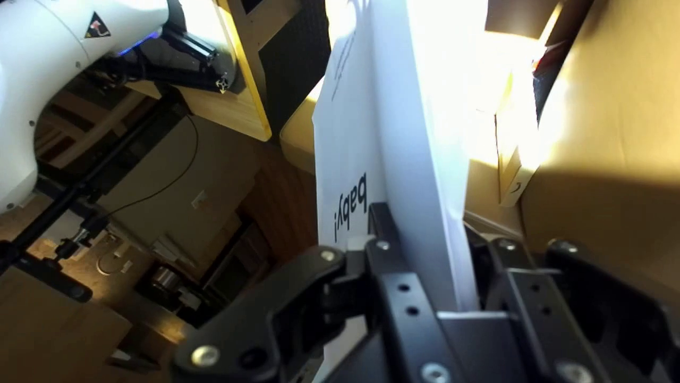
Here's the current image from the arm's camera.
[INFO] the point at <362, 248> depth (from camera): 13.6 cm
[INFO] farther from camera (the point at <448, 49> vs the point at <502, 202>): the point at <502, 202>
[INFO] viewer distance to the point at <105, 268>: 330.4 cm
[INFO] the point at <10, 341> camera depth: 265.6 cm
